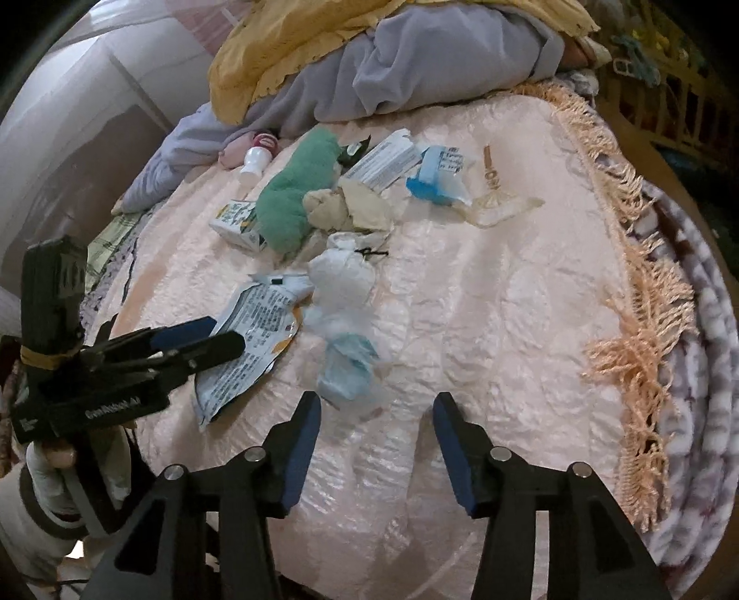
Operator: What's the range from the camera to the point at x=196, y=485 in mm? No need to be exact.
Robot: around 64 mm
Operator: Camera-to-point at x=298, y=387 range in mm? No need to be exact.
Robot: around 164 mm
Operator: Distance of the point at x=515, y=274 from the lens in mm? No need to be exact.
Robot: around 134 mm
Operator: What depth would a depth sensor at the camera report for the point at x=315, y=464 in mm? No need to be exact.
Robot: around 133 mm
Operator: Depth estimate for the point at x=239, y=548, please. [mm] No need to be exact.
Robot: around 43 mm
Operator: How far back from the lens is the point at x=507, y=471 in mm? No need to be exact.
Robot: around 67 mm
